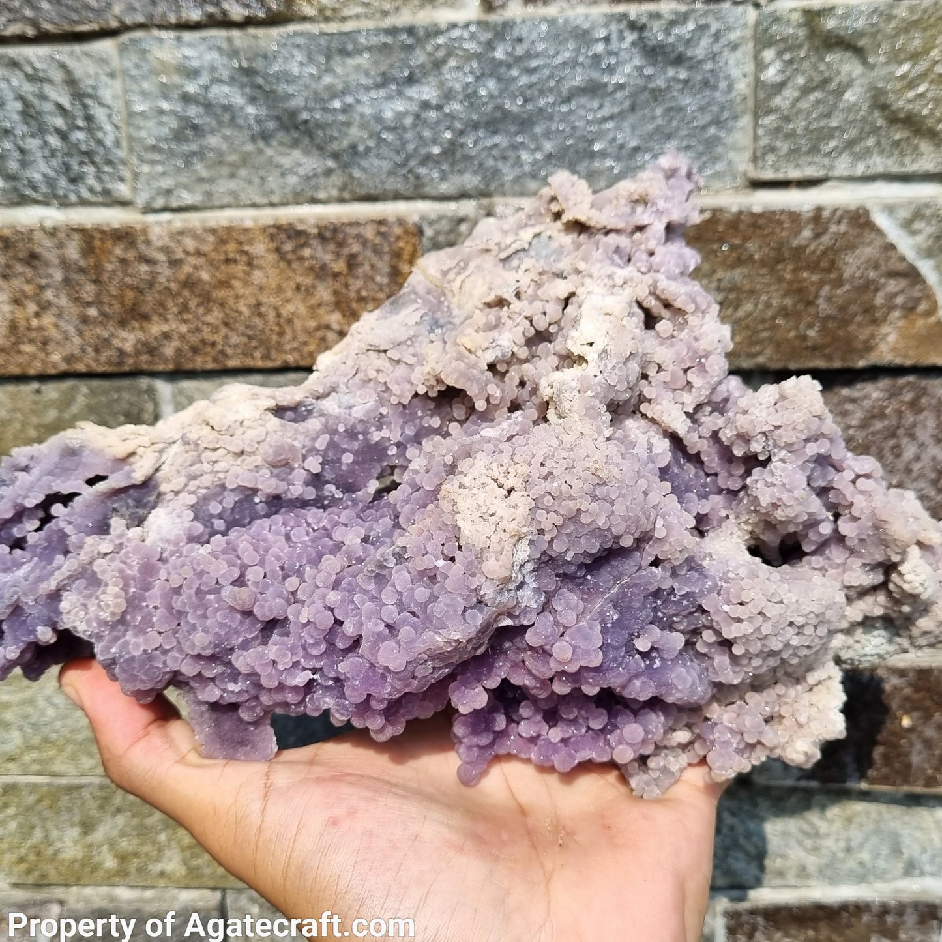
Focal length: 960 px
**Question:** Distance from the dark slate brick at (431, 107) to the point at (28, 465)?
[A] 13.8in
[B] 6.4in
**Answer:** B

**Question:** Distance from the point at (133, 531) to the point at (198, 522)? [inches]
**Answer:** 0.7in

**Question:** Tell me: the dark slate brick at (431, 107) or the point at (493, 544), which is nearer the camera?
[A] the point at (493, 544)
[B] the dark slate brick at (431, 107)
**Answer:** A

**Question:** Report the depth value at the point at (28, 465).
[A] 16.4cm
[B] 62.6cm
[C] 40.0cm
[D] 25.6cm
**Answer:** D

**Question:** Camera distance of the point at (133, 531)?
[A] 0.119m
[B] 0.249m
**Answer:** B

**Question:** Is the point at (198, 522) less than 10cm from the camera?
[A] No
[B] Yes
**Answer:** A

